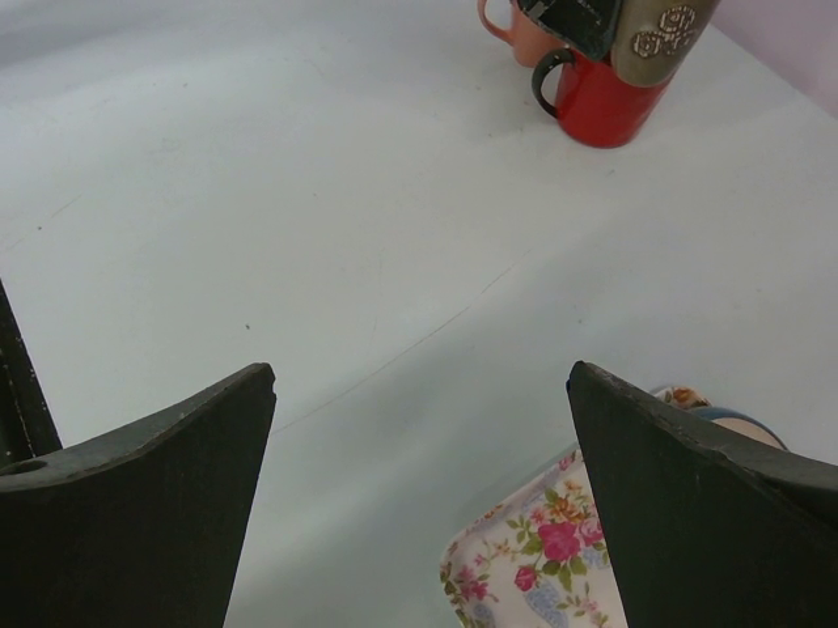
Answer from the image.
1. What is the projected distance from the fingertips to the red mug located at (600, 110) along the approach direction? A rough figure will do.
About 12 in.
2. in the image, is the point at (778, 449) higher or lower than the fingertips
Lower.
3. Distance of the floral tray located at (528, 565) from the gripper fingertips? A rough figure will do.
About 8 in.
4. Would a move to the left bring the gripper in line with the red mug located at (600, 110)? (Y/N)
N.
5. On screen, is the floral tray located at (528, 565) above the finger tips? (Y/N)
N.
